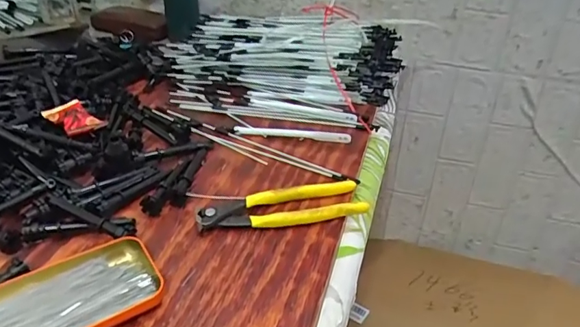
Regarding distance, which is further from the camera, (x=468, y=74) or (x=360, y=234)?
(x=468, y=74)

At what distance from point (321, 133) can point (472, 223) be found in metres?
0.681

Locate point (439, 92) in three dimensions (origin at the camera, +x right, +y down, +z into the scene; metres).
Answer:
(0.304, -0.144, 0.988)

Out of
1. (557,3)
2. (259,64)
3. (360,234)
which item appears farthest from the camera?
(557,3)

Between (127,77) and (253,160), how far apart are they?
279mm

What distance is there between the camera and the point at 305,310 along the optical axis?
387mm

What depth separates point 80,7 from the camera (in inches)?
41.60

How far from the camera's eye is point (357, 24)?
2.606 ft

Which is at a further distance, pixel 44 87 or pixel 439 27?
pixel 439 27

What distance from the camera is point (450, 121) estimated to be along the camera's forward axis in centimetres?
101.9

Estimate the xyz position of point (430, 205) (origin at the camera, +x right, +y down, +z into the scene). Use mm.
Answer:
(327, 97, 1140)

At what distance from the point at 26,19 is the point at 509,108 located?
996 mm

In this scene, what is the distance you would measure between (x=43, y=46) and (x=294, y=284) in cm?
66.4

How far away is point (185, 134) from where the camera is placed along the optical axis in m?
0.594

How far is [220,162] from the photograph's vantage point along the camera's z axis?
0.554 m

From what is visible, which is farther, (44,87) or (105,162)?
(44,87)

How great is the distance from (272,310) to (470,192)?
0.824 metres

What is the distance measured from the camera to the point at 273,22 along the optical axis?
2.560 ft

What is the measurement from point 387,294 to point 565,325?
306 mm

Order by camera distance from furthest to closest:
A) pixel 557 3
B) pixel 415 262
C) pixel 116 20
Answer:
pixel 415 262 > pixel 116 20 > pixel 557 3

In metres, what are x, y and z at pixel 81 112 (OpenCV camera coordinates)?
(-0.249, -0.061, 0.571)

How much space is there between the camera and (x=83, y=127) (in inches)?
21.54

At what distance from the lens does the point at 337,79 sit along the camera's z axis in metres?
0.705
